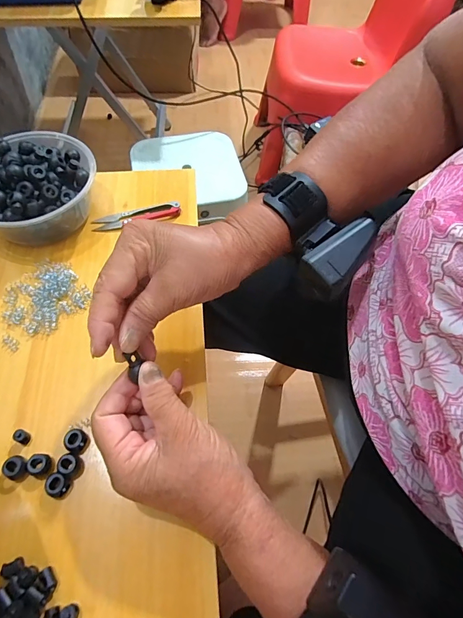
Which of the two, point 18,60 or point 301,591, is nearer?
point 301,591

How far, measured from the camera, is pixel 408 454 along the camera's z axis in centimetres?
27.3

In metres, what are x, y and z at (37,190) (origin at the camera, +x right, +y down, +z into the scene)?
(-0.198, -0.121, 0.352)

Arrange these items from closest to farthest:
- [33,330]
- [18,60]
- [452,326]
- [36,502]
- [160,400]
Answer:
[452,326], [160,400], [36,502], [33,330], [18,60]

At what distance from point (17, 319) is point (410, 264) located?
339 millimetres

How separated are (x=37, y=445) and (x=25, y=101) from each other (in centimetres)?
149.5

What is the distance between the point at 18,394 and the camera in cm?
30.8

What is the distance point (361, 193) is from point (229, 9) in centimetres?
184.1

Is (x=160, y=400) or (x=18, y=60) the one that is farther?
(x=18, y=60)

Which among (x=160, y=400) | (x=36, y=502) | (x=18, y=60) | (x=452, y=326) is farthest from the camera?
(x=18, y=60)

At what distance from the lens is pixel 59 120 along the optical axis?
1344 mm

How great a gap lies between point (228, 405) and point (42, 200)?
0.58 metres

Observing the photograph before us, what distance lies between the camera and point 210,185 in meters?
0.83

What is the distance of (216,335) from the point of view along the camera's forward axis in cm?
47.7

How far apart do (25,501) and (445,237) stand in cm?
33.3

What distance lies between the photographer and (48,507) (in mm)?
267

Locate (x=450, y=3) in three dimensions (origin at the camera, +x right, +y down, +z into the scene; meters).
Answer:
(0.506, -0.714, 0.894)

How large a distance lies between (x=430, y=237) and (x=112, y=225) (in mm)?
323

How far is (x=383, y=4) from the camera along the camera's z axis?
103.2 cm

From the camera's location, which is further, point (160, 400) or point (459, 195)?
point (160, 400)

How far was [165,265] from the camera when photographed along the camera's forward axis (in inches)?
9.32

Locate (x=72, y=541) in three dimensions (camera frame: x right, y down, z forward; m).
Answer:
(-0.118, 0.172, 0.258)

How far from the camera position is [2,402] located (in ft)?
0.99
